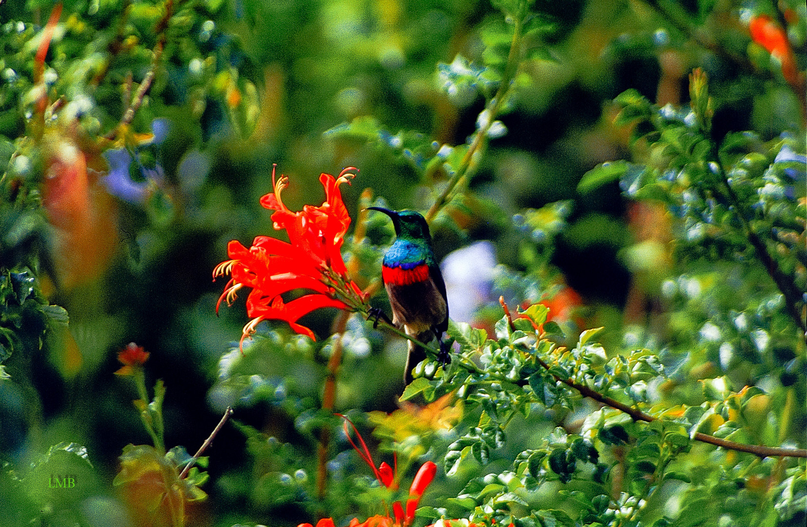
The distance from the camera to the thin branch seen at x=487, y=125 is 68.2 centimetres.
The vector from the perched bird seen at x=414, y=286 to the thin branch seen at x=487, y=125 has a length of 13.0 centimetres.
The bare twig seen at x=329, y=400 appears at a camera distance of 70.4 centimetres.
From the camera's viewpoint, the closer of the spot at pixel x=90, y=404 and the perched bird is the perched bird.
